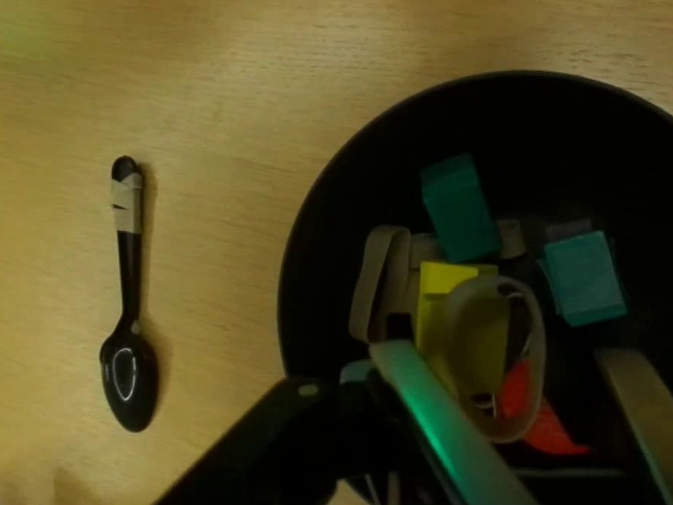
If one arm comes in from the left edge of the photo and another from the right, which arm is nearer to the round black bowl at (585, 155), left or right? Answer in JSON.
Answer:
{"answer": "right"}
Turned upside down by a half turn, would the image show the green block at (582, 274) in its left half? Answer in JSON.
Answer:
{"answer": "yes"}
